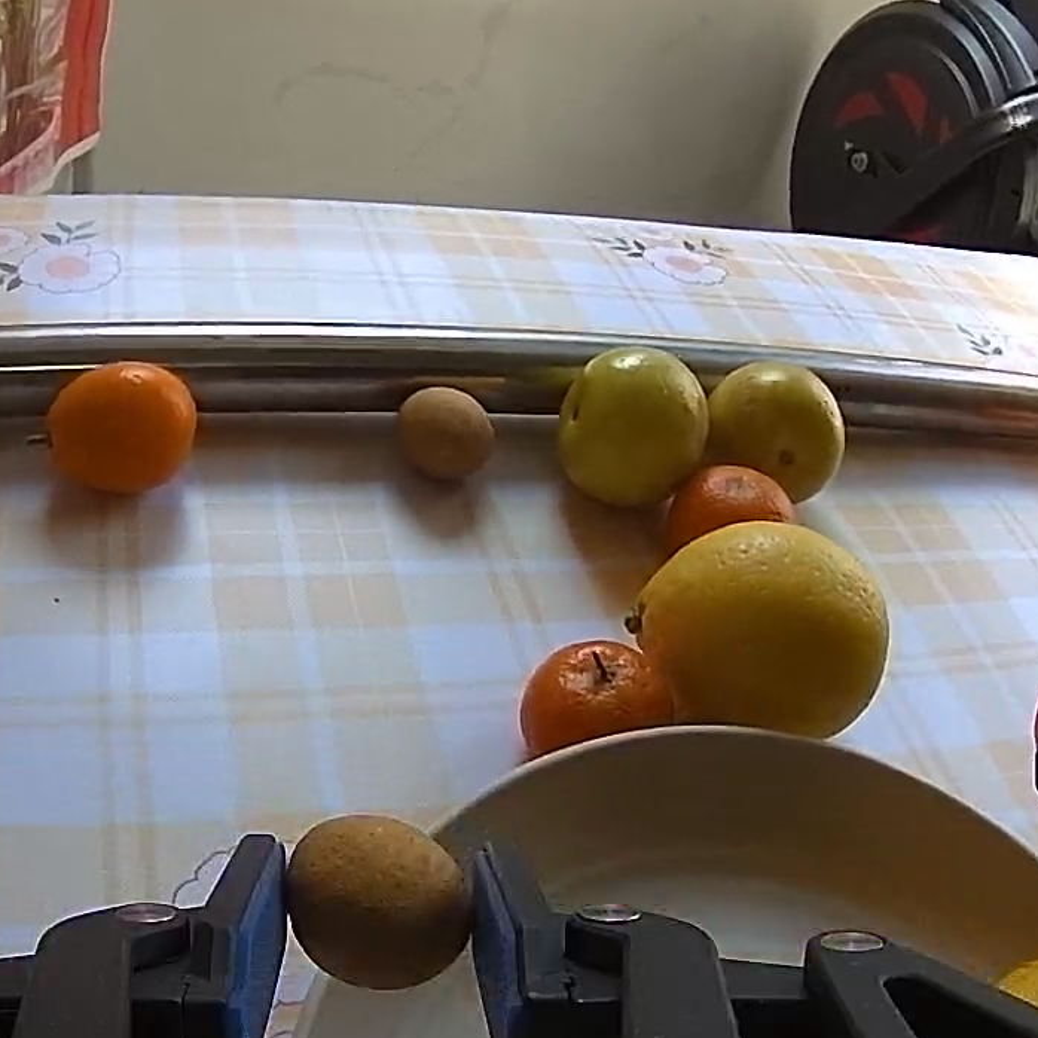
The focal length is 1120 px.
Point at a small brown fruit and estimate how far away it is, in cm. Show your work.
Position in the image: (379, 907)
Opposite edges: (378, 815), (378, 989)
Span in pixels = 989 - 815 = 174 px
True span ~ 2.3 cm
Distance = focal length * true span / span in pixels = 1120 * 2.3 / 174 = 14.8 cm
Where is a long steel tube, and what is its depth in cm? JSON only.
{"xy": [240, 363], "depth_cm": 32.1}
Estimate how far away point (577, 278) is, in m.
0.44
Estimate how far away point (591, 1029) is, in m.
0.10
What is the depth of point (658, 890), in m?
0.23
